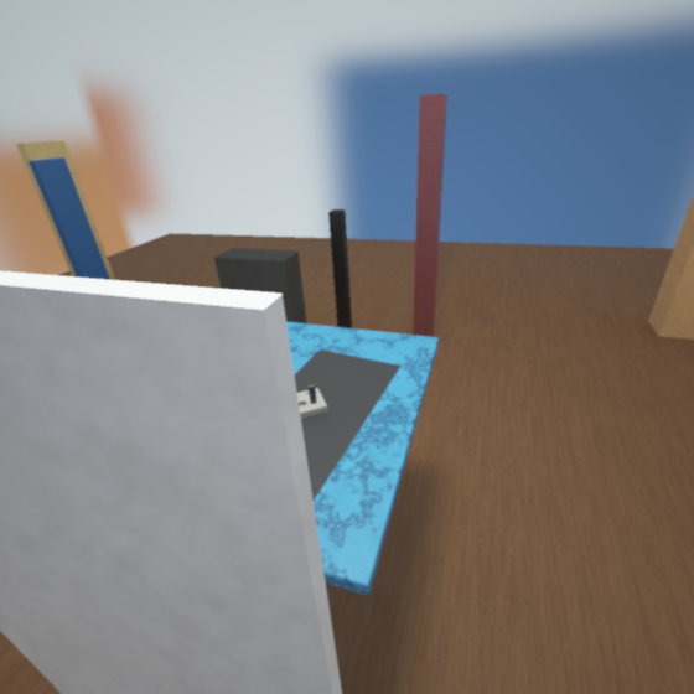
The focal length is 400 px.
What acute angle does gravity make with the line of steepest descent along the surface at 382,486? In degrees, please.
90°
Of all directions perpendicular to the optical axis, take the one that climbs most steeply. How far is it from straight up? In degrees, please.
30°
